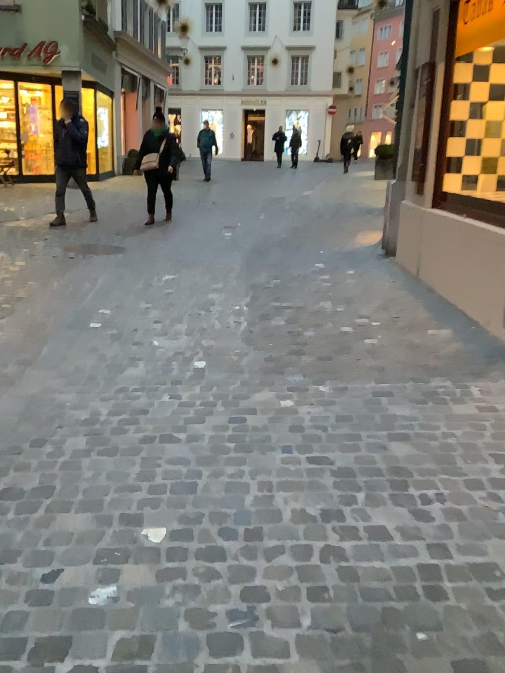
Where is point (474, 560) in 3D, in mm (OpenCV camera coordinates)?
(675, 680, 2161)

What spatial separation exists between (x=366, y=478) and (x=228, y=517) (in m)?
0.58

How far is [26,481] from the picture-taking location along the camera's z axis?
261 centimetres

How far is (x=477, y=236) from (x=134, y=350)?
2.39 meters

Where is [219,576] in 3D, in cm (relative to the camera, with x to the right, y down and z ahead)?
(-10, 71, 208)

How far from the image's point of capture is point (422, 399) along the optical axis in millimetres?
3399

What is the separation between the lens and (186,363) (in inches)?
154

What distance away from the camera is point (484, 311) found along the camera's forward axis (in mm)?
4597

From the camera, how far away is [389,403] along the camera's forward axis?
3.36m

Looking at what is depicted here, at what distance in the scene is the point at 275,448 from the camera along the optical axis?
2.89 meters

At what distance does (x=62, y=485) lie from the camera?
8.50 ft

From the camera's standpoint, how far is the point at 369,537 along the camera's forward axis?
2273mm

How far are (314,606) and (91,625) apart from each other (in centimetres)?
61

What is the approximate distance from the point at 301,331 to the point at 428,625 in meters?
2.76

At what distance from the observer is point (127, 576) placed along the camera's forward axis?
2.07 metres

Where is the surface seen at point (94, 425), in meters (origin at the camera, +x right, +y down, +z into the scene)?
(-0.70, 0.40, 3.10)
